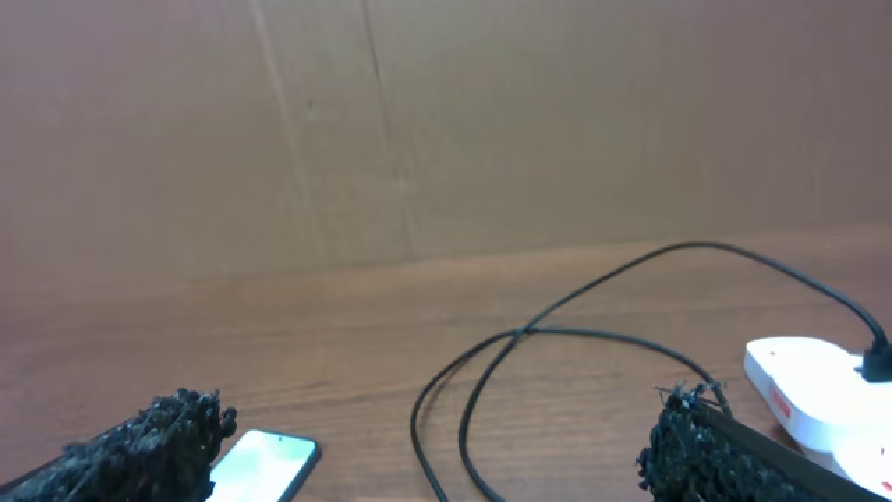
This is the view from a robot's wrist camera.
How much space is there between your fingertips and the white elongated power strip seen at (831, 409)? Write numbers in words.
Twenty-seven centimetres.
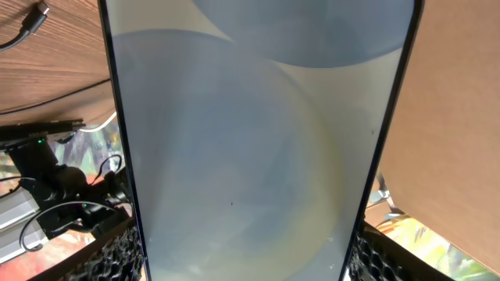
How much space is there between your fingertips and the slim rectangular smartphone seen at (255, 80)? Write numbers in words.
Six centimetres.
